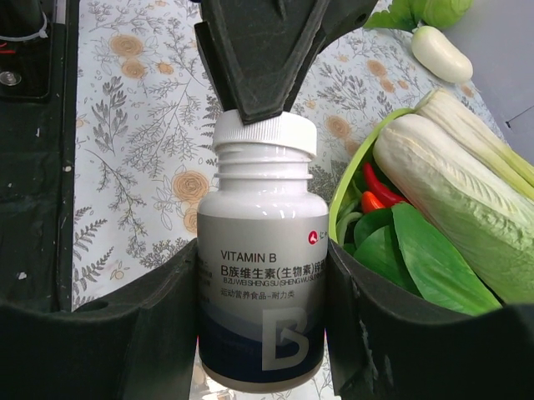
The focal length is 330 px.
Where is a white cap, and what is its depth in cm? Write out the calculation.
Location: (288, 129)
Opposite edges: (214, 128), (317, 135)
Size in the image = sqrt((317 - 214)**2 + (135 - 128)**2) = 103 px
Real size ~ 3.7 cm
Depth = focal length * real size / size in the image = 330 * 3.7 / 103 = 11.9 cm
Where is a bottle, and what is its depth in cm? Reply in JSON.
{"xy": [262, 233], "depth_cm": 10.3}
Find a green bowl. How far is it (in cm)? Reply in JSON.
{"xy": [340, 200], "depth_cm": 31.3}
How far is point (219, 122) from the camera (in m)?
0.115
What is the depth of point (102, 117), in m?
0.361
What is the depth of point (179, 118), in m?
0.394
